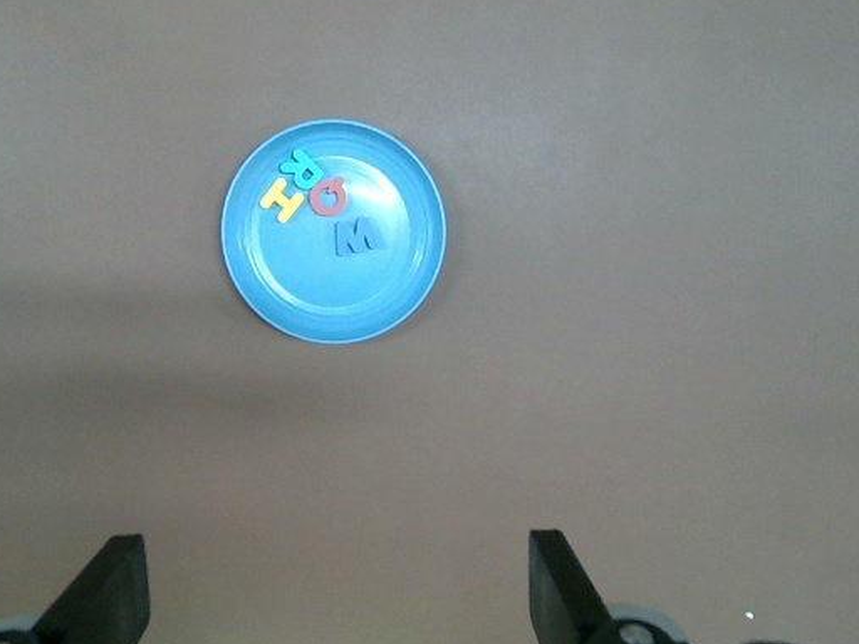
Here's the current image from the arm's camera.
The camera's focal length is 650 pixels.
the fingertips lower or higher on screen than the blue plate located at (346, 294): lower
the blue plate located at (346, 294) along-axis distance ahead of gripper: 43.8 centimeters
